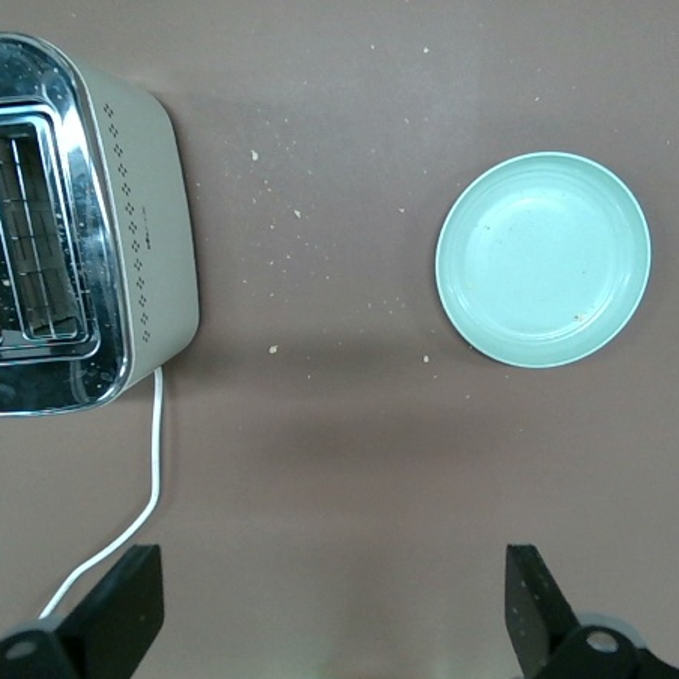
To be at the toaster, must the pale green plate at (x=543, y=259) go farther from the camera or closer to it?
closer
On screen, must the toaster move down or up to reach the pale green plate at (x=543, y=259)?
down
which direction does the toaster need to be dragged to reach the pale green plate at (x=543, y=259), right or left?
right
